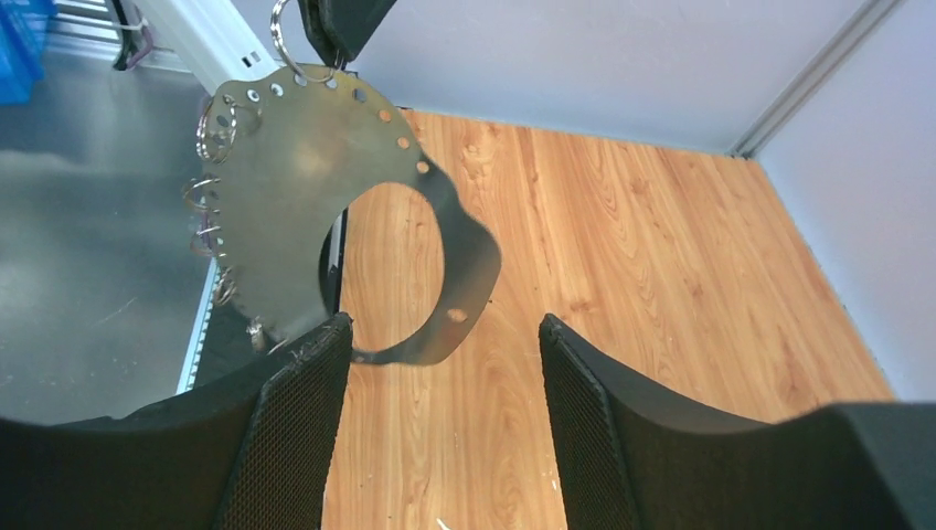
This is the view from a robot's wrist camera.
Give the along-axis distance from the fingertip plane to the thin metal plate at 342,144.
Looks like 44 mm.
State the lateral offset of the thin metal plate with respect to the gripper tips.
Should be 32 mm to the left.
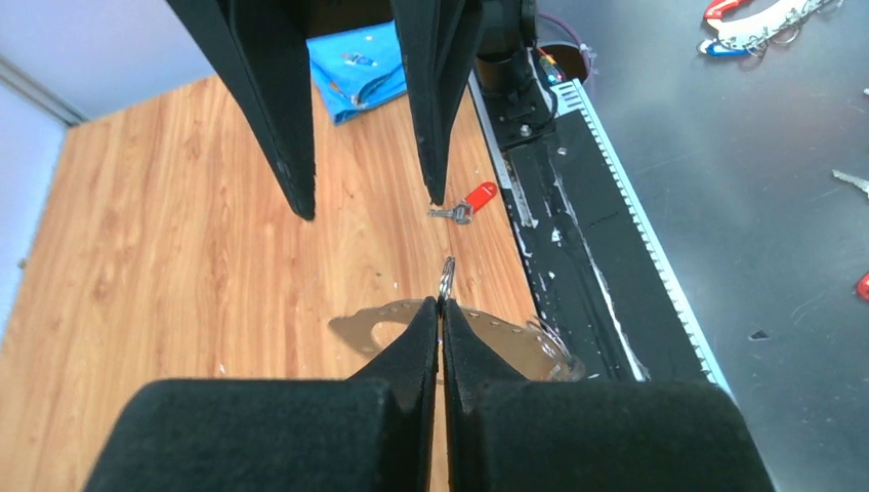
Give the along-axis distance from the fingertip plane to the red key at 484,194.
Looks like 292 mm.
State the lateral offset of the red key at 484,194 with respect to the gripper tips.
Should be 43 mm to the right.
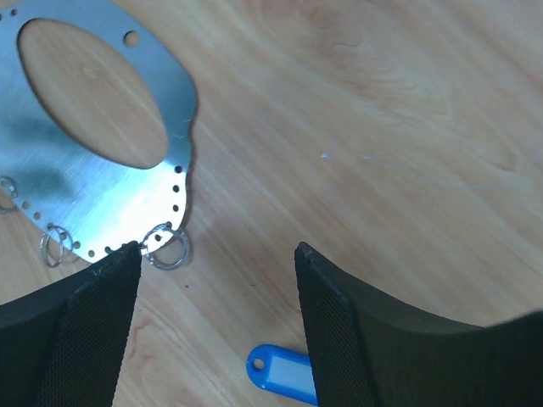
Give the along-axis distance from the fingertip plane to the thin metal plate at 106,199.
Looks like 46 mm.
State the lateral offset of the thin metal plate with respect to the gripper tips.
Should be 61 mm to the left.
